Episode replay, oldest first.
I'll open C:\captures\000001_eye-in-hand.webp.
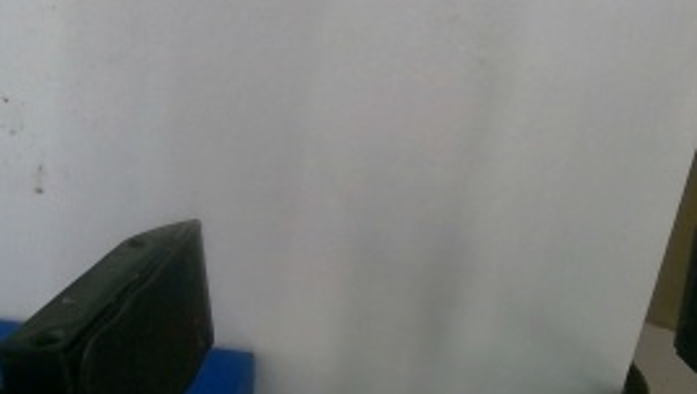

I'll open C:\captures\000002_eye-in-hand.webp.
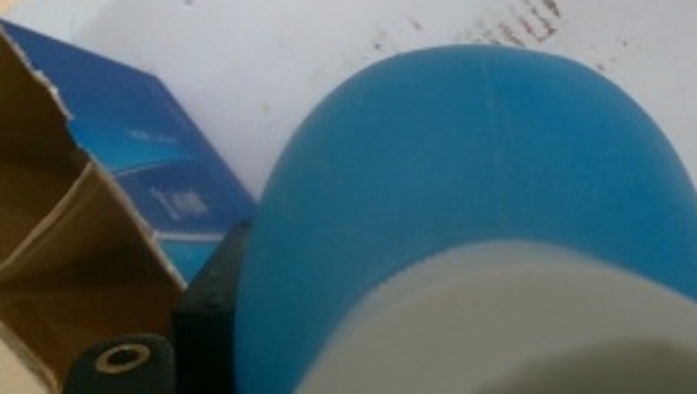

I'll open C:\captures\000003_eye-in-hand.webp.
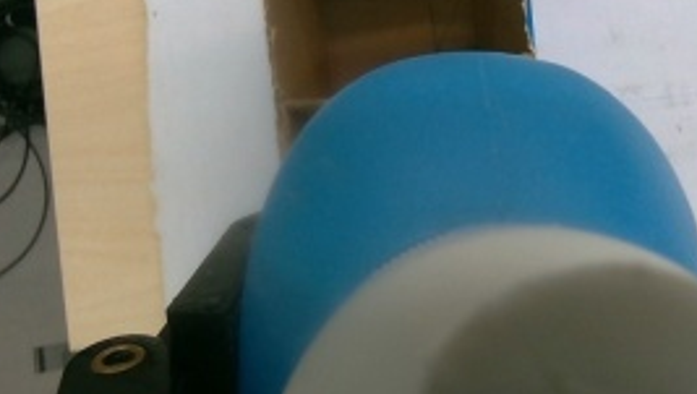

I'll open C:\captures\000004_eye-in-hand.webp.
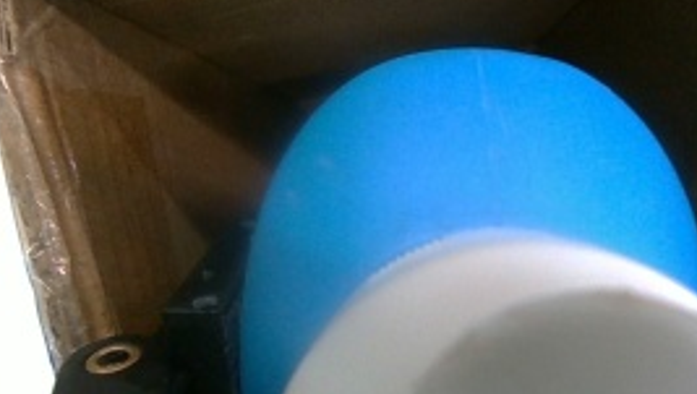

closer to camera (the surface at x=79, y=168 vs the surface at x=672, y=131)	The surface at x=79, y=168.
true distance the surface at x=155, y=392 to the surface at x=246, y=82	76mm.
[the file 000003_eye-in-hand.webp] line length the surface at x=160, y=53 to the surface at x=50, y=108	101mm.
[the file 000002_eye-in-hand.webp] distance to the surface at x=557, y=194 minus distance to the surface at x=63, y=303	-262mm.
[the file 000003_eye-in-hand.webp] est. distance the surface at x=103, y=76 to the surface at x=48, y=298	877mm.
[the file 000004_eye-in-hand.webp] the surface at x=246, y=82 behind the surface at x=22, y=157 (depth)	67mm.
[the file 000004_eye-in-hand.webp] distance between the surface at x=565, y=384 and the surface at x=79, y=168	58mm.
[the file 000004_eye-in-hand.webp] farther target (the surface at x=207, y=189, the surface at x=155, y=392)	The surface at x=207, y=189.
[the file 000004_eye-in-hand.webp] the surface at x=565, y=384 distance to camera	54mm.
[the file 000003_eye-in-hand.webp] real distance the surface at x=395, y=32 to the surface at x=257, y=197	143mm.
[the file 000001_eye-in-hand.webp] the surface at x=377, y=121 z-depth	191mm.
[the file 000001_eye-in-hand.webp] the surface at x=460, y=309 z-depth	204mm.
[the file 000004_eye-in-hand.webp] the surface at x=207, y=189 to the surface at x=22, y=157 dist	41mm.
